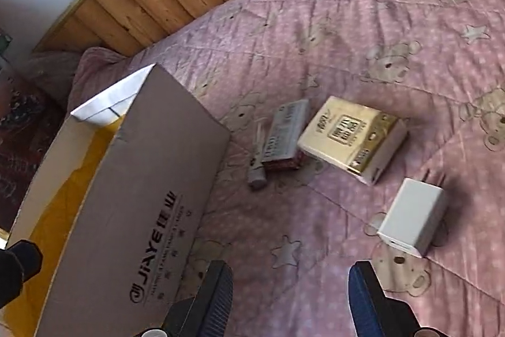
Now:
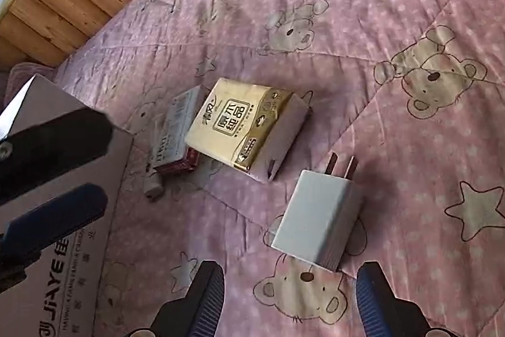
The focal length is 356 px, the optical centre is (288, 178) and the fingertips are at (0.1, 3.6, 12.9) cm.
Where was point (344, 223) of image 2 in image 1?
[434, 221]
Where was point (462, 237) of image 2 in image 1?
out of view
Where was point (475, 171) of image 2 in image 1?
out of view
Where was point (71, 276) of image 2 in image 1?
[166, 247]
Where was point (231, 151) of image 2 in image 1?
[345, 157]
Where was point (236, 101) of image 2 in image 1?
[350, 117]
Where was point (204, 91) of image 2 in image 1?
[312, 103]
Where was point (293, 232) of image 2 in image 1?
[396, 224]
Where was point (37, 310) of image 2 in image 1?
[132, 272]
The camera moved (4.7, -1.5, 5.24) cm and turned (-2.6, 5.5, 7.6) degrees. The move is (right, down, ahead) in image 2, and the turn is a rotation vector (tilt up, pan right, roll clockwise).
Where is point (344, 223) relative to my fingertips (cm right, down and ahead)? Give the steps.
Match in image 1: (434, 221)
Lens distortion: too large to triangulate
Depth ~ 16.1 cm
Right of the camera = (x - centre x) * depth / focal length = (344 - 288) * 16.1 / 356 = 2.5 cm
Down from the camera = (y - centre y) * depth / focal length = (223 - 178) * 16.1 / 356 = 2.0 cm
From the fingertips = (right, down, depth) - fingertips = (2.5, 2.0, 16.1) - (0.1, 3.6, 12.9) = (2.4, -1.6, 3.2) cm
Between the fingers? no
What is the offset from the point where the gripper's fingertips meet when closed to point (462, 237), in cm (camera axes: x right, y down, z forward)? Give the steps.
Match in image 1: out of view, so can't triangulate
Depth ~ 14.0 cm
Right of the camera ~ 7.5 cm
Down from the camera ~ 2.6 cm
From the fingertips = (right, down, depth) - fingertips = (7.5, 2.6, 14.0) - (0.1, 3.6, 12.9) = (7.4, -1.0, 1.1) cm
Between the fingers? no
